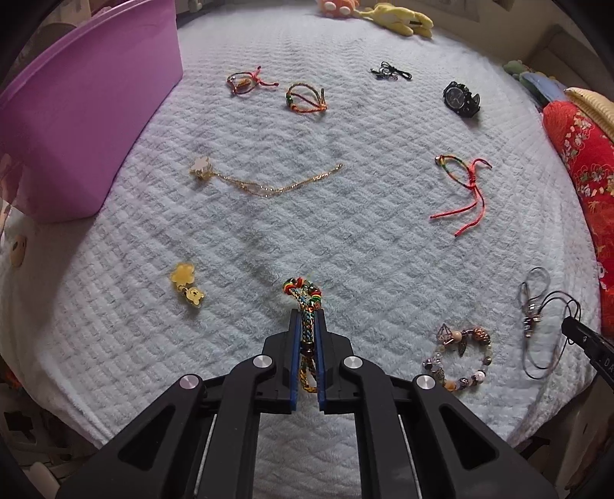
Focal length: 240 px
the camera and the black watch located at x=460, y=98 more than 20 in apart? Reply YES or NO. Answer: NO
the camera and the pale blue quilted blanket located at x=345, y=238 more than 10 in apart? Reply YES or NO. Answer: NO
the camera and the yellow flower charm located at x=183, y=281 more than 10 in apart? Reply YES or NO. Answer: NO
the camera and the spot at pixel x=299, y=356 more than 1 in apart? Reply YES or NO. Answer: YES
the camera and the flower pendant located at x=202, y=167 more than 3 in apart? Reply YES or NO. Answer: YES
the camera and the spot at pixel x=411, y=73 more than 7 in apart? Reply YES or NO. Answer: YES
